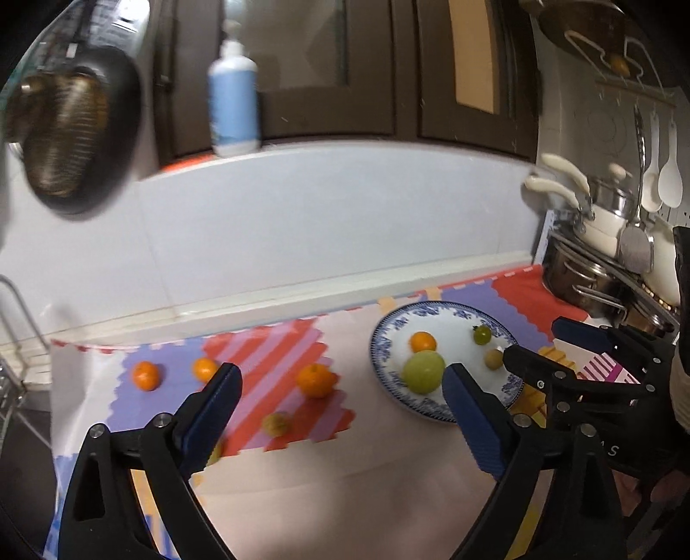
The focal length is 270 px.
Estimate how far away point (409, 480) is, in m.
0.195
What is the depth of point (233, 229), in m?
0.305
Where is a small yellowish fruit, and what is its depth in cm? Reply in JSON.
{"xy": [277, 423], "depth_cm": 23.1}
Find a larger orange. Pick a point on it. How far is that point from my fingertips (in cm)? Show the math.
Where the fingertips would meet: at (341, 362), depth ≈ 13.1 cm
Larger orange: at (316, 380), depth ≈ 26.9 cm
Forward = object depth − fingertip depth = 26.9 − 13.1 = 13.8 cm
Right of the fingertips ≈ -2.7 cm
Down from the fingertips ≈ 5.8 cm
Total distance = √(forward² + right² + down²) = √(13.8² + (-2.7)² + 5.8²) = 15.2 cm
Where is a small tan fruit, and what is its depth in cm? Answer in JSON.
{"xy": [493, 359], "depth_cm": 29.4}
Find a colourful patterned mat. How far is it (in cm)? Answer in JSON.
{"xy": [276, 345], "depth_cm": 35.3}
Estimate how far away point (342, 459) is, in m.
0.219
